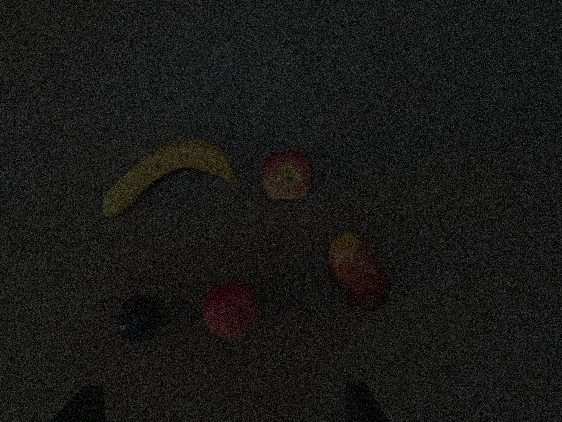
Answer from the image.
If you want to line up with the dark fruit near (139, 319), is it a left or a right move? left
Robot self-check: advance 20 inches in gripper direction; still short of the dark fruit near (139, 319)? no
